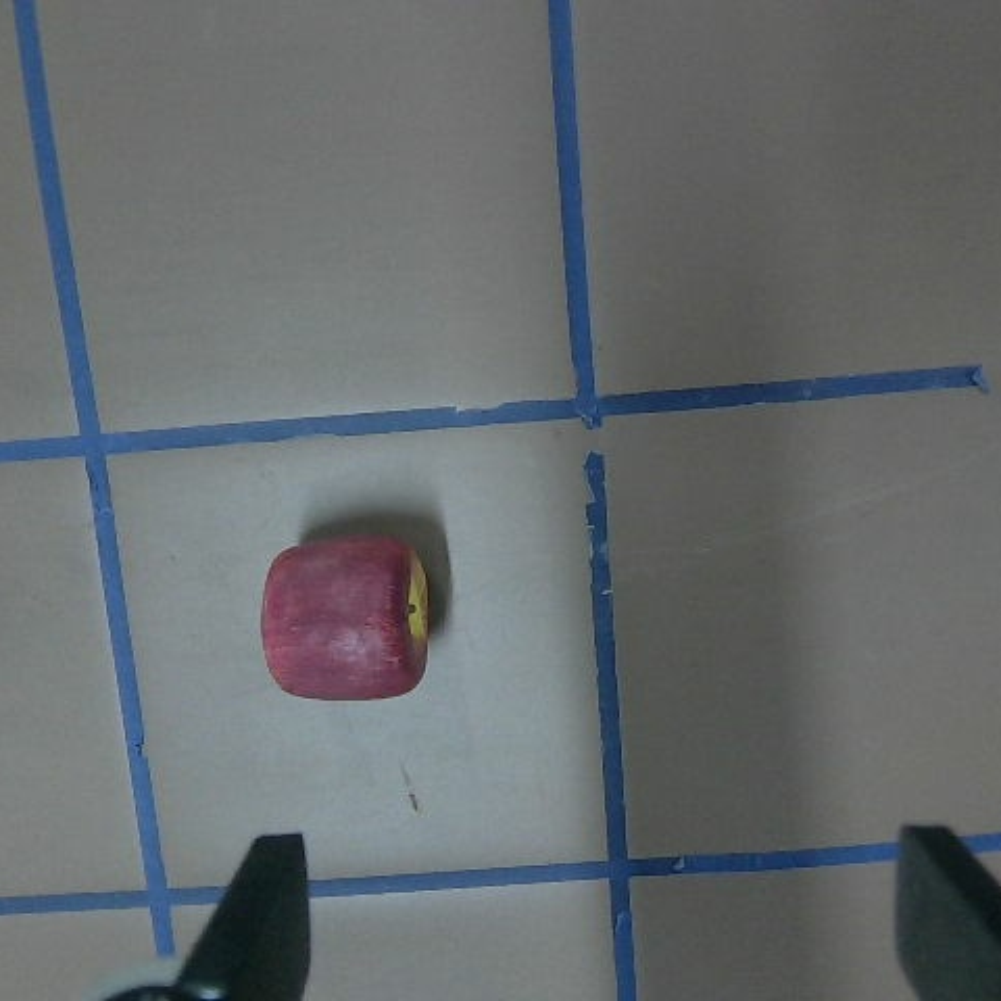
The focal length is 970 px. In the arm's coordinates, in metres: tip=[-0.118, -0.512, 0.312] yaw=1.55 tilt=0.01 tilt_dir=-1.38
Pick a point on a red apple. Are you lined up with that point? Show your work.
Red apple: at (343, 620)
Spot straight below the gripper: (557, 547)
Gap right in the picture ≈ -0.094 m
Gap up in the picture ≈ -0.019 m
Picture right, in the arm's axes = (cos(yaw), sin(yaw)) = (cos(1.55), sin(1.55)) = (0.021, 1.000)
Picture up, in the arm's axes = (-sin(yaw), cos(yaw)) = (-1.000, 0.021)
Move = gap right × picture right + gap up × picture up = -0.094 × (0.021, 1.000) + (-0.019) × (-1.000, 0.021) = (0.017, -0.094) m
New position = tip + move = (-0.118, -0.512) + (0.017, -0.094) = (-0.101, -0.606) m
Length of the move = √(0.017² + (-0.094)²) = 0.096 m
Lined up (within 0.02 m)? 0.096 ≥ 0.02, so no
